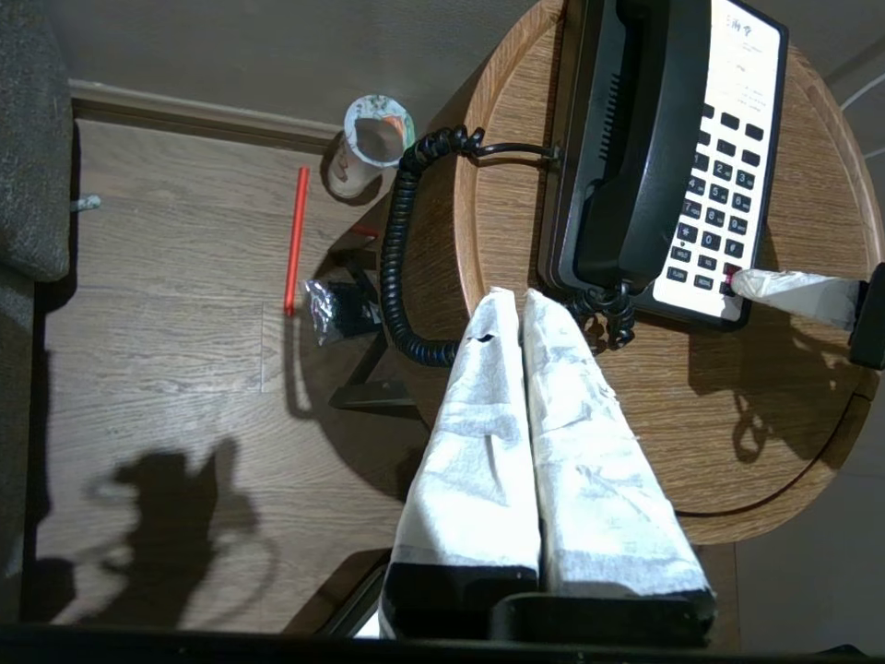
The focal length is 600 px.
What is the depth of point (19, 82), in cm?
46.4
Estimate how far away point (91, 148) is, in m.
0.806
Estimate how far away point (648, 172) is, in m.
0.305
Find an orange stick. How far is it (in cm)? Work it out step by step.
Location: (301, 178)
Opposite edges: (288, 315), (304, 167)
Apparent size = √((304 − 288)² + (315 − 167)²) = 149 px
Physical size ≈ 23.3 cm
Distance = focal length × physical size / apparent size = 600 × 23.3 / 149 = 93.8 cm
